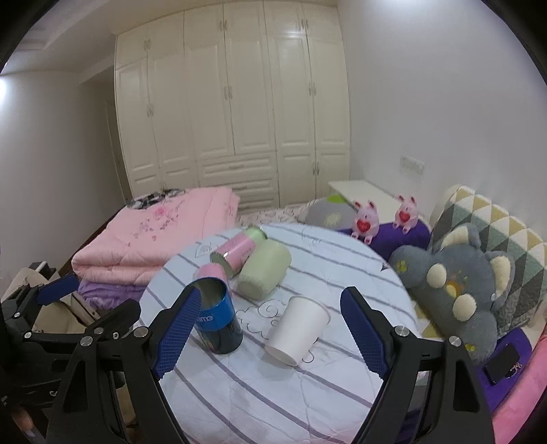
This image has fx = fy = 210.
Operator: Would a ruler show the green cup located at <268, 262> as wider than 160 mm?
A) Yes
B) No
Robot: B)
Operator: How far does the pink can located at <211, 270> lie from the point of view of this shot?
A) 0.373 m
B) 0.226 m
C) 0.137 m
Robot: A)
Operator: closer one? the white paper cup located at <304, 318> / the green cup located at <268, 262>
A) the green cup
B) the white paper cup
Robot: B)
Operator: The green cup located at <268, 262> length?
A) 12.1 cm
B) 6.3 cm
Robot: A)
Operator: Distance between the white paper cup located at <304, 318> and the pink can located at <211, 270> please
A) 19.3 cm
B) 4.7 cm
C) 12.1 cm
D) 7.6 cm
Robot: A)
